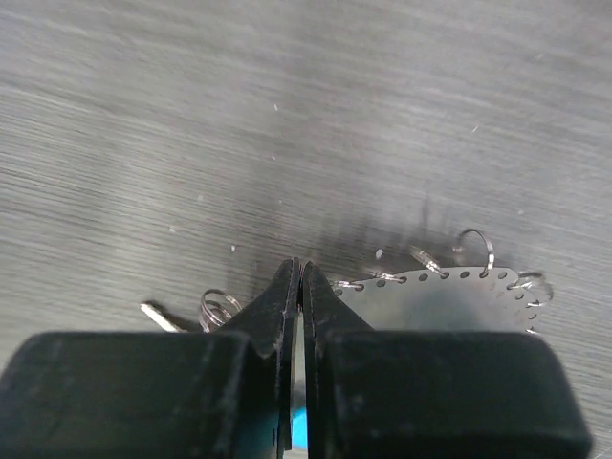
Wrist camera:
camera proximity point (384, 205) vs point (321, 313) = Point (321, 313).
d(point (567, 137), point (269, 99)) = 16.2 cm.
Euclidean point (384, 205)–point (321, 313) = 12.1 cm.
